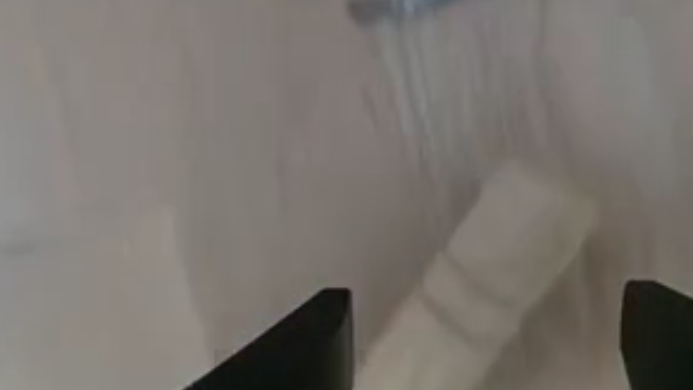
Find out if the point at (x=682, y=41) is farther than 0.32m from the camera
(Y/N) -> N
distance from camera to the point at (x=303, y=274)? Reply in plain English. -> Depth: 0.146m.
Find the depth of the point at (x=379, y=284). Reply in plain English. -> 0.143m.
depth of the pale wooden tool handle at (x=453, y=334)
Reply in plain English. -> It's roughly 0.139m from the lens.
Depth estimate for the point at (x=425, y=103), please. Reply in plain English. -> Its depth is about 0.140m.
